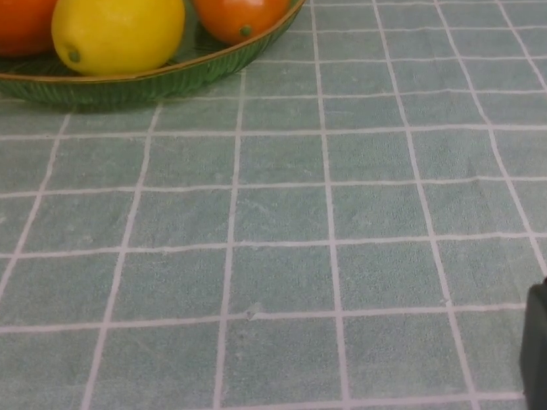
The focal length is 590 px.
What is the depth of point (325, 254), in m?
0.278
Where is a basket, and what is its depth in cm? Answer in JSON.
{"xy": [35, 79], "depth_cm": 31.5}
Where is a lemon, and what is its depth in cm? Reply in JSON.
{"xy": [119, 10], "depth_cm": 33.5}
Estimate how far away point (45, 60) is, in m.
0.391
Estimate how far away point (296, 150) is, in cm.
33.3
